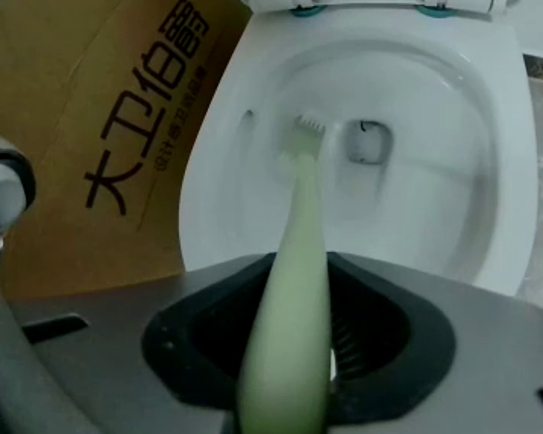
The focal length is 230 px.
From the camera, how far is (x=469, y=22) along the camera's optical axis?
13.4 centimetres

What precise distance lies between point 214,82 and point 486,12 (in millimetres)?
430

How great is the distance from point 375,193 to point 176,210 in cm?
35.1

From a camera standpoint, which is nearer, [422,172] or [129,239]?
[422,172]

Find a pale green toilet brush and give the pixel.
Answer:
[290, 261]

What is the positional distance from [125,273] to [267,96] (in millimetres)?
361

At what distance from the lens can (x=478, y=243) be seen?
16.5cm

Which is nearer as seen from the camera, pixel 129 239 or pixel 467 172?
pixel 467 172

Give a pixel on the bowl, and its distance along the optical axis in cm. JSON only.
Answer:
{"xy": [508, 202], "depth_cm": 13.7}

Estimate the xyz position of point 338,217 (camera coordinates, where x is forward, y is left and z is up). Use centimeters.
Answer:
(36.9, -10.9, -0.4)

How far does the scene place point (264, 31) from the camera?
9.72 inches

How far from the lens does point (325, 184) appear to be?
0.382 metres

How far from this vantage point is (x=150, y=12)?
223 millimetres

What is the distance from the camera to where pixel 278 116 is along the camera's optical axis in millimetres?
322

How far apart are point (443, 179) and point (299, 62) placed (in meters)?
0.258

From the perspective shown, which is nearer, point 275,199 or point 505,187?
point 505,187

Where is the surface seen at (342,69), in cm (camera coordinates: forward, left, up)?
(27.7, -10.3, 21.4)

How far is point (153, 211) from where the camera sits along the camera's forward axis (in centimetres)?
37.1

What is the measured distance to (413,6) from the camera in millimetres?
161
